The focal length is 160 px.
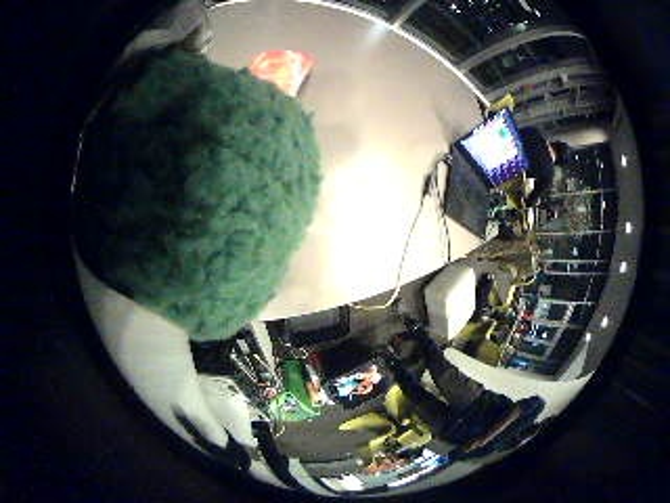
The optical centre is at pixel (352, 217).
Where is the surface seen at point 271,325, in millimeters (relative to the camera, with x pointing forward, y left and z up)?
(766, 525, -713)

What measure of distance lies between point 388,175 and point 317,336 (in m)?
1.036

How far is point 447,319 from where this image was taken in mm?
1034

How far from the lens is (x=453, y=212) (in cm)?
43.3

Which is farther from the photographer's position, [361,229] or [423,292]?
[423,292]

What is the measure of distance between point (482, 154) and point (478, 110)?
588 millimetres

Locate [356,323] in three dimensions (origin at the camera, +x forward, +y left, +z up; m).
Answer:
(1.020, -0.012, -0.839)

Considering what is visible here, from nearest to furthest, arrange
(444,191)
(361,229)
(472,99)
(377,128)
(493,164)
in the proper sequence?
(361,229), (377,128), (444,191), (493,164), (472,99)

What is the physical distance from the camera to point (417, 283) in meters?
1.299

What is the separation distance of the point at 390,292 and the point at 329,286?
3.525ft

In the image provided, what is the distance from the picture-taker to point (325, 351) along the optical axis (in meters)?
0.895

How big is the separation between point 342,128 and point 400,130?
16.6 centimetres

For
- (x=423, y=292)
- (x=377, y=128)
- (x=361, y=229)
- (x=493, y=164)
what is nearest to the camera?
(x=361, y=229)

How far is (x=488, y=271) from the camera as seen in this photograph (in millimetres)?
2050

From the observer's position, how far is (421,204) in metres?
0.388

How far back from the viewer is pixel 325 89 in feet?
0.936

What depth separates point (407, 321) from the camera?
1.092 m

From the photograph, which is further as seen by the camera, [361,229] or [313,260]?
[361,229]

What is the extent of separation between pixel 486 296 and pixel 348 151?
284.0 centimetres

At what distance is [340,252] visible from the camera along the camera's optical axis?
286 millimetres

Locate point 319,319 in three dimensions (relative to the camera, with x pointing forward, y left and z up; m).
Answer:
(0.876, 0.233, -0.698)

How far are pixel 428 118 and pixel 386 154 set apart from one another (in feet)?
0.820

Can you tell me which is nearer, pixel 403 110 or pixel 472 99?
pixel 403 110
